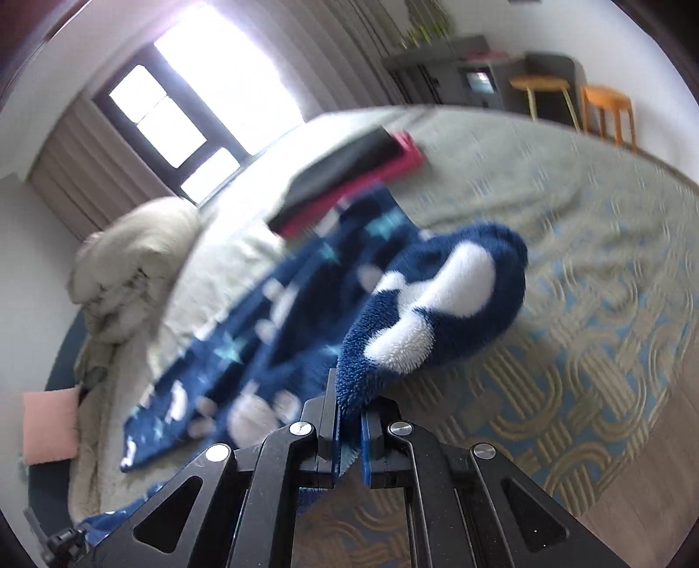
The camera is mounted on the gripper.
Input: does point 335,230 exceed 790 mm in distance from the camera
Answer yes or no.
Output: no
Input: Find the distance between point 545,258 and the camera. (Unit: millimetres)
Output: approximately 213 mm
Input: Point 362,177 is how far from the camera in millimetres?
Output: approximately 461 mm
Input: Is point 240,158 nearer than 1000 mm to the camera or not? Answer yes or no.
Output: no
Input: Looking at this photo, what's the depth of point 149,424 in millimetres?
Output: approximately 427 mm
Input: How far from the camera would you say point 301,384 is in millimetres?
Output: approximately 229 mm
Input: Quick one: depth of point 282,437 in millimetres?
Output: approximately 71 mm
